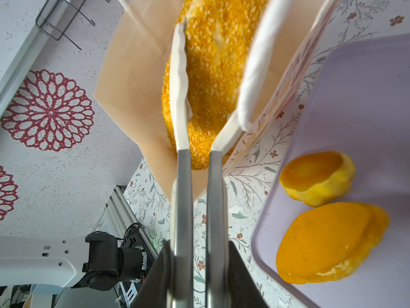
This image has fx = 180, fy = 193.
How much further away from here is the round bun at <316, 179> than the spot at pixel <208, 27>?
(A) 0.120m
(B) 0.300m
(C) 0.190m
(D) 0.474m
A
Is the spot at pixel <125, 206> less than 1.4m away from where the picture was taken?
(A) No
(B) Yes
B
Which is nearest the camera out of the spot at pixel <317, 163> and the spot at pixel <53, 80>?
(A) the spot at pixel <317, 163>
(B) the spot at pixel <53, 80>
A
